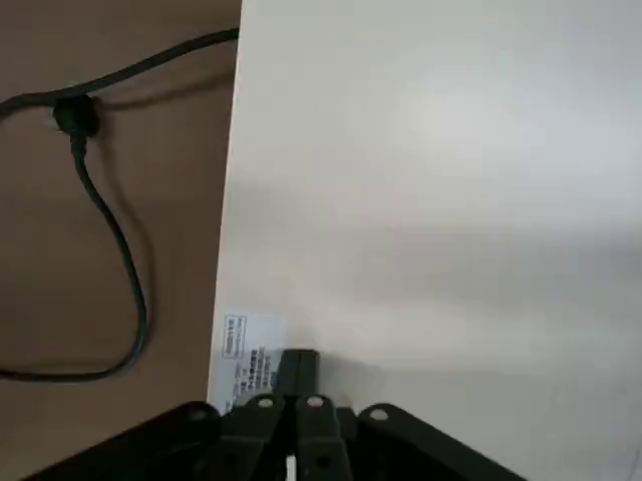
The spot at column 206, row 277 is less than 78 centimeters from camera, true?
(A) No (B) Yes
(B)
Tell me the distance between the camera and the spot at column 568, row 44.
(A) 8.2 centimeters (B) 13.8 centimeters
(B)
Going by depth from the camera, is the spot at column 207, row 185 the nearer one relative to the spot at column 365, row 159?
(A) No (B) Yes
(A)
the depth at the spot at column 475, row 259?
(A) 15.1 centimeters (B) 7.7 centimeters (C) 29.4 centimeters
(A)
